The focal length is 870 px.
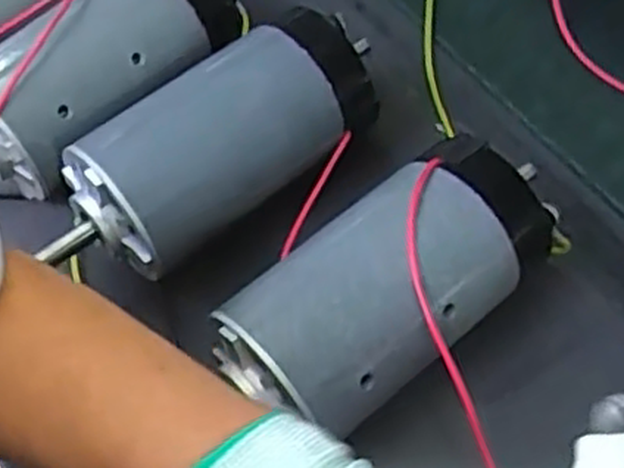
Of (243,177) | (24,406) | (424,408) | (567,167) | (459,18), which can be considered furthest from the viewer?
(459,18)

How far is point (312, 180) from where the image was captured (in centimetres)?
47.2

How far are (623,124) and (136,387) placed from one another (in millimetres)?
353

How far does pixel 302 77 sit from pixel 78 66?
12.2cm

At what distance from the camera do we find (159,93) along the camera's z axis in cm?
44.7

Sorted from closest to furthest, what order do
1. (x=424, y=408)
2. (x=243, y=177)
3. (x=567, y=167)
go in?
(x=424, y=408)
(x=243, y=177)
(x=567, y=167)

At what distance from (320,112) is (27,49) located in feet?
0.54

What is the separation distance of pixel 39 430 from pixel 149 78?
243 millimetres

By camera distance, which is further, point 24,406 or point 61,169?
point 61,169

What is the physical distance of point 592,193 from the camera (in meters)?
0.48

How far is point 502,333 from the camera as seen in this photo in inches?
17.17

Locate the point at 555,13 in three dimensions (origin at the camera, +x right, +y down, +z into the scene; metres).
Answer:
(0.154, -0.139, 0.560)

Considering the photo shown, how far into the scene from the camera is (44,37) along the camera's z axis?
47.0cm

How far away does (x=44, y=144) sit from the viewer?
45.8 centimetres

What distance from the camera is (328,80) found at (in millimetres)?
451

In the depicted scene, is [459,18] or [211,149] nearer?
[211,149]

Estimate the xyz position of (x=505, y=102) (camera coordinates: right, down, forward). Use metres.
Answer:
(0.116, -0.079, 0.529)

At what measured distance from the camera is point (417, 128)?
508mm

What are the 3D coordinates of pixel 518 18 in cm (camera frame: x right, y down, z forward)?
(13.1, -13.7, 56.1)

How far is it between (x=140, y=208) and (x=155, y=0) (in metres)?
0.13

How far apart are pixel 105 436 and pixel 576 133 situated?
349 millimetres

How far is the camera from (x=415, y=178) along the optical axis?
1.345ft

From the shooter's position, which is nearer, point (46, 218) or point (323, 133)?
point (323, 133)
